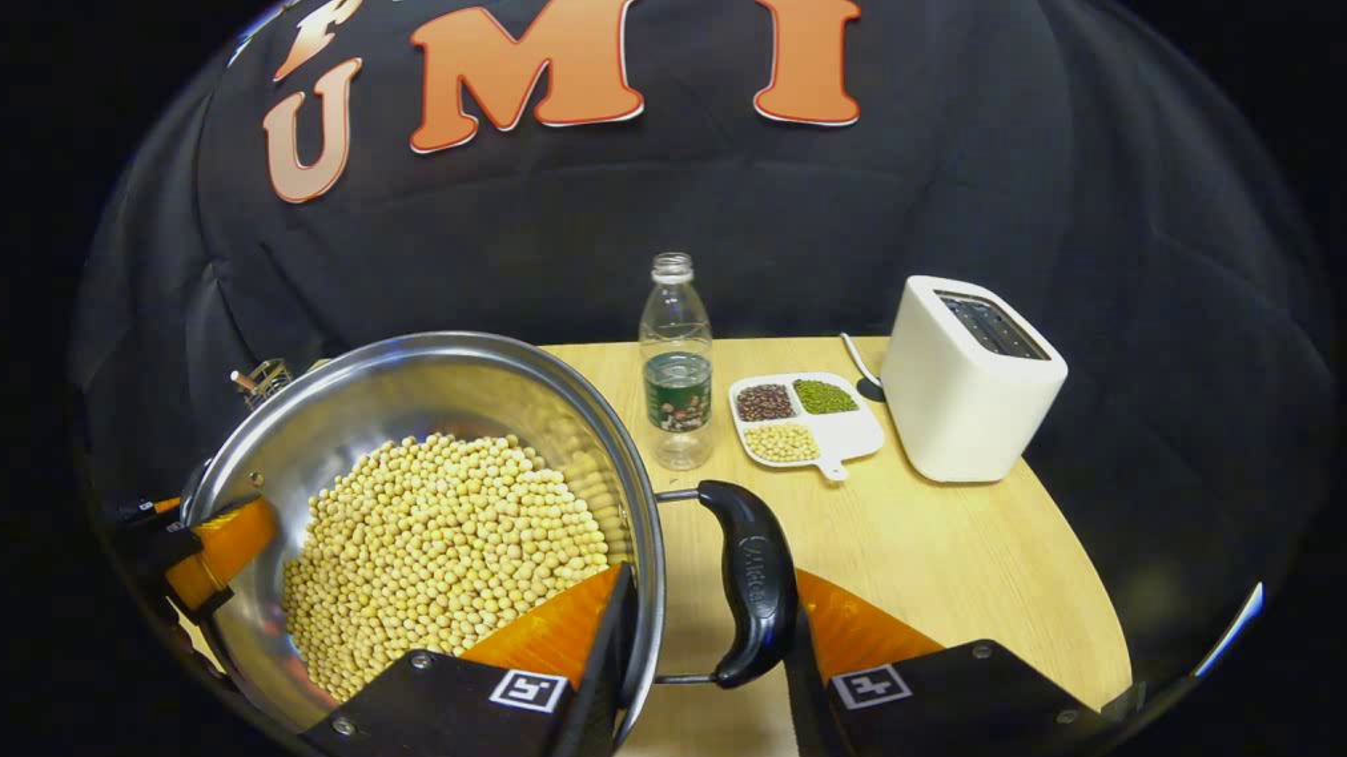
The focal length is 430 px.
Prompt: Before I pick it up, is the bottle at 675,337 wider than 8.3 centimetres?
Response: no

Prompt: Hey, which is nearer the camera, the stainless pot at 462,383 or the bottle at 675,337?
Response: the stainless pot

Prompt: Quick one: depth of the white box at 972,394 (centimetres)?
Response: 31 centimetres

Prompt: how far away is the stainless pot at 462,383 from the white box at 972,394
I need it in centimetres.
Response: 38 centimetres

